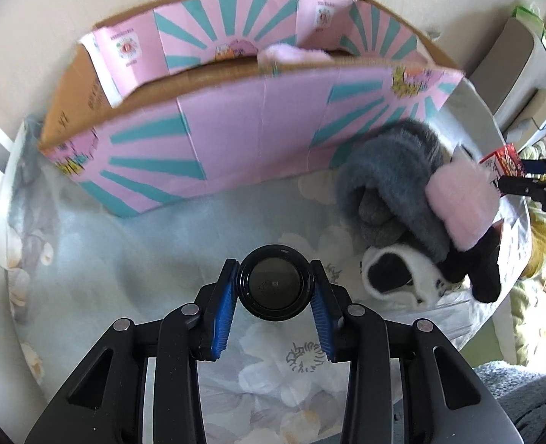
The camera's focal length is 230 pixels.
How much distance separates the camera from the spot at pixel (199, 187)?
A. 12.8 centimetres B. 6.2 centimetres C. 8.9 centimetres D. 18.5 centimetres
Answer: D
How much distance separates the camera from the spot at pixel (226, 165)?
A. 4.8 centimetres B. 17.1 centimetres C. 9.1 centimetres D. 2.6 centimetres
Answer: B
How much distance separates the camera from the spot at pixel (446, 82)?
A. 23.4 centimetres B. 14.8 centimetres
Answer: B
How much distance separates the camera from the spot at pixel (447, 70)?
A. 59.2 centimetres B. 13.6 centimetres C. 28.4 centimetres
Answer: B
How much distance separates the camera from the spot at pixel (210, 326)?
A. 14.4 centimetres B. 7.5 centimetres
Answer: B
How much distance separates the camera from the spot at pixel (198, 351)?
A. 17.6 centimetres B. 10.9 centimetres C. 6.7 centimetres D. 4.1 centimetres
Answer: C
